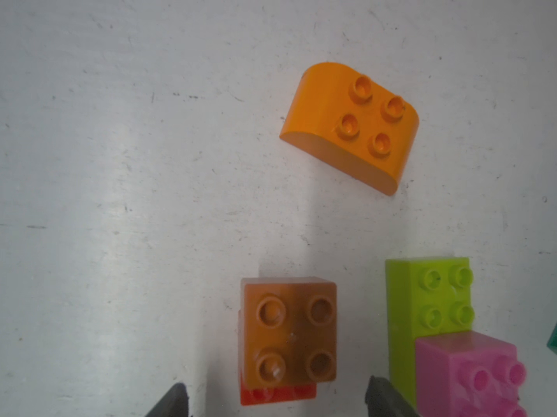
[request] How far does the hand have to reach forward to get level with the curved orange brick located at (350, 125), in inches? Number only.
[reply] 2.4
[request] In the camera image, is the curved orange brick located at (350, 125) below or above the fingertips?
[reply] above
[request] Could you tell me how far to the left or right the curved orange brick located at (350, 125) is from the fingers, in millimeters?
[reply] right: 35
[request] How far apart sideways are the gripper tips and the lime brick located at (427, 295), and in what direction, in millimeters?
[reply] right: 72
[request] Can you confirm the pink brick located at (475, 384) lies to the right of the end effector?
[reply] yes
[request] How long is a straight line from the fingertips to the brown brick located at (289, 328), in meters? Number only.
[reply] 0.023
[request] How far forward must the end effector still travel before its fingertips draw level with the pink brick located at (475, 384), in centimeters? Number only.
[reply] 0.7
